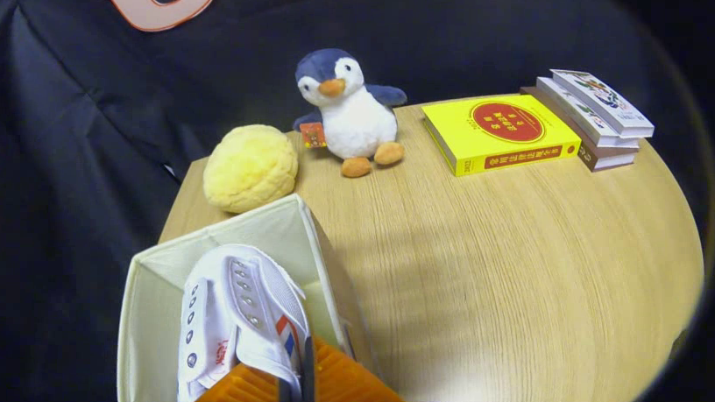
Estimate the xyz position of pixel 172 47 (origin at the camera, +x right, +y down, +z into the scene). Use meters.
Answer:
(-0.437, -0.475, 0.523)

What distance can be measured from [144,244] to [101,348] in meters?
0.44

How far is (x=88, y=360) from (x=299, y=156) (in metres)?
0.91

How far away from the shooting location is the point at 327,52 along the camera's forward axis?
1.268 feet

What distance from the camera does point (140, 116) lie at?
674mm

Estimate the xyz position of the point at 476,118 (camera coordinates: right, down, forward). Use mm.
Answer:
(223, -172, 475)

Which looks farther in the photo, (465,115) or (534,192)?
(465,115)

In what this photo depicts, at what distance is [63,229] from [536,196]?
1.10 meters

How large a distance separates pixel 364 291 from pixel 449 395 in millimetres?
184

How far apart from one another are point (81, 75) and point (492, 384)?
118.9cm

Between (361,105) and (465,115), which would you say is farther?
(465,115)

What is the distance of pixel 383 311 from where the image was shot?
0.32m

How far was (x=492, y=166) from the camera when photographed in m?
0.43

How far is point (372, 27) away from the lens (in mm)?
522

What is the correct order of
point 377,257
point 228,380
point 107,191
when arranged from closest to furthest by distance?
1. point 228,380
2. point 377,257
3. point 107,191

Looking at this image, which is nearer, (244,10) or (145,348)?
(145,348)

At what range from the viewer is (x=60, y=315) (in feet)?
1.29

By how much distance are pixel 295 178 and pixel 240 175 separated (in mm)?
122

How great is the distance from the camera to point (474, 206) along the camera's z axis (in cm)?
39.8

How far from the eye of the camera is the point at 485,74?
23.60 inches

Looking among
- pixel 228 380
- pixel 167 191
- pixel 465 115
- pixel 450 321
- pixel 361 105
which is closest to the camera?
pixel 228 380

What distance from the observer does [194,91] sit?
0.67 meters

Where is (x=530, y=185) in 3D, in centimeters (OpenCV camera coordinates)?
(28.2, -3.4, 40.1)
